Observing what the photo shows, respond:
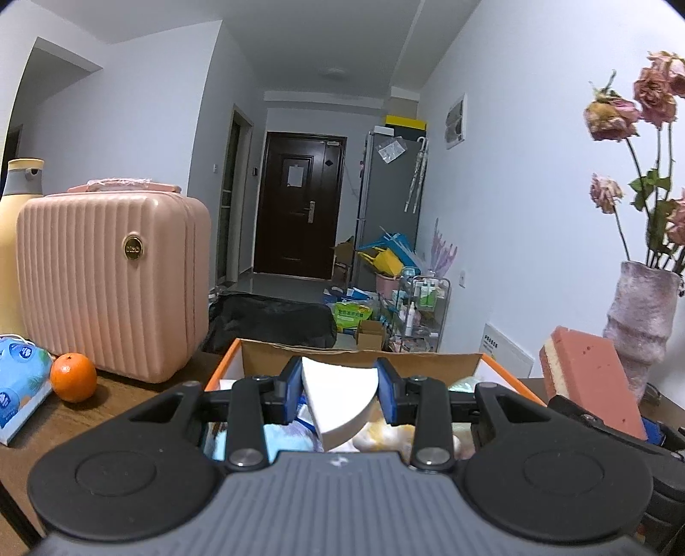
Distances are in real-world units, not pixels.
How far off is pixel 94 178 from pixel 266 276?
290.2 centimetres

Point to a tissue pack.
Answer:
(22, 381)

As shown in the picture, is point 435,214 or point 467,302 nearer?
point 467,302

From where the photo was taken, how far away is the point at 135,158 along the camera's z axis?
7.314 feet

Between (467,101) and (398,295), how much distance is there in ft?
4.71

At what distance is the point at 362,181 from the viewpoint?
9.275 feet

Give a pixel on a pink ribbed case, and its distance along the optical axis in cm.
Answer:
[111, 282], 30.0 cm

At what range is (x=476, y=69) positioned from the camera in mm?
1537

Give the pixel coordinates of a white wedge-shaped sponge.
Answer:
(343,398)

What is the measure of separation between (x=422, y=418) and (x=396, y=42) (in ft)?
10.86

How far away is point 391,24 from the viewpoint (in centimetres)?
204.7

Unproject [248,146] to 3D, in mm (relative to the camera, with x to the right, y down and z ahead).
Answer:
(-1189, -1786, 3737)

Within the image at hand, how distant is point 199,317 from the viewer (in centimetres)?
41.0

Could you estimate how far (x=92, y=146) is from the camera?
2.16 meters

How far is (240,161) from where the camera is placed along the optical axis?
3.73 metres

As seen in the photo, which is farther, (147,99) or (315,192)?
(315,192)

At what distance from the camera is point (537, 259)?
101.9cm

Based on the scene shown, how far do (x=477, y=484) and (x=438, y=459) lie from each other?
0.01 metres

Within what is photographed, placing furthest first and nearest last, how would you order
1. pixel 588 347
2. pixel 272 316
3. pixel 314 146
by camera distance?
pixel 314 146 > pixel 272 316 > pixel 588 347

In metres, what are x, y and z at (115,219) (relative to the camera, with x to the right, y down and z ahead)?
(-0.250, -0.074, 0.286)
